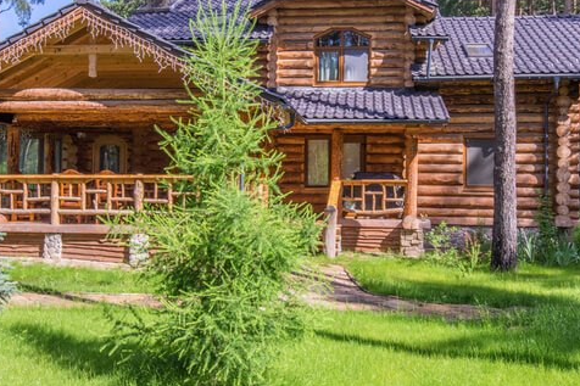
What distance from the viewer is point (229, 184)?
509 centimetres

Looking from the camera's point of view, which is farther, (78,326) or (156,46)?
(156,46)

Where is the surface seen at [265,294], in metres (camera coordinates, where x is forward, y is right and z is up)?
(4.91, -0.21, -0.83)

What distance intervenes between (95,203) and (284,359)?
304 inches

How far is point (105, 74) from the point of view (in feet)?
45.7

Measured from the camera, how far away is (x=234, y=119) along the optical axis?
517 centimetres

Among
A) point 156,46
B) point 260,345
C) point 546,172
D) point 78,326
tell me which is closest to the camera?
point 260,345

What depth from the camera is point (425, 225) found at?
14.1 m

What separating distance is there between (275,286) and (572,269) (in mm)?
9419

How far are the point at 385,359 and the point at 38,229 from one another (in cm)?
885

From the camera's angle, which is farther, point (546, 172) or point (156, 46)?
point (546, 172)

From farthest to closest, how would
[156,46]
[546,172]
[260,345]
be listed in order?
[546,172]
[156,46]
[260,345]

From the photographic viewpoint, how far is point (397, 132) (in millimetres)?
15338

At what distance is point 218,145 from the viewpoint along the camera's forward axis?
505 centimetres

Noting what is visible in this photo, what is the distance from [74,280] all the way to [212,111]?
6758mm

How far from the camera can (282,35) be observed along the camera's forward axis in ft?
52.3

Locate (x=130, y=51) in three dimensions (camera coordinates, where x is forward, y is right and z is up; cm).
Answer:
(1244, -338, 300)

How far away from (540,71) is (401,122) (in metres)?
3.92

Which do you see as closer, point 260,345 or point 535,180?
point 260,345

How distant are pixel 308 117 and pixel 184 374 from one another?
9.02 m

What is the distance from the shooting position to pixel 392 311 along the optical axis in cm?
845

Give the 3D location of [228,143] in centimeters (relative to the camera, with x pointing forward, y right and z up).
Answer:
(511, -53, 43)

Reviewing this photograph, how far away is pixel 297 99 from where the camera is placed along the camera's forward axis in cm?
1508
